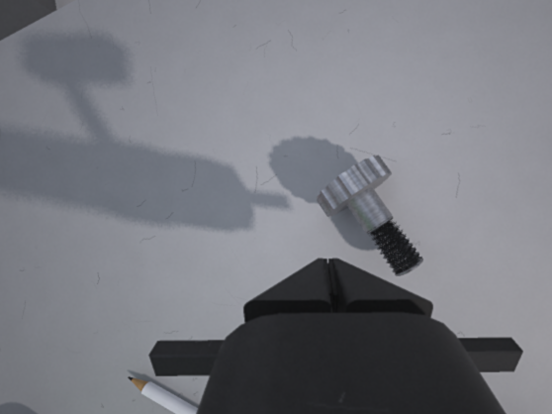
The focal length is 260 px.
Prompt: For alignment with the bolt, is a rightward move of the end effector required?
Response: yes

Prompt: Robot self-check: advance 3.5 cm in gripper direction; still short of the pen?
Response: no

Prompt: Which way must you shift to be aligned with the spot at x=128, y=200: left or right?
Response: left

Prompt: Tell me how much farther the gripper must advance to line up with the bolt.
Response: ~3 cm

Prompt: Find how much the pen is above or below the end effector axis, per the wrist camera.
Response: down: 13 cm

Prompt: If the hand keeps moving straight where it points, how far until the fingertips are level with the spot at x=128, y=200?
Response: ~11 cm

Prompt: Which way is the pen, left or right of the gripper jaws?
Response: left

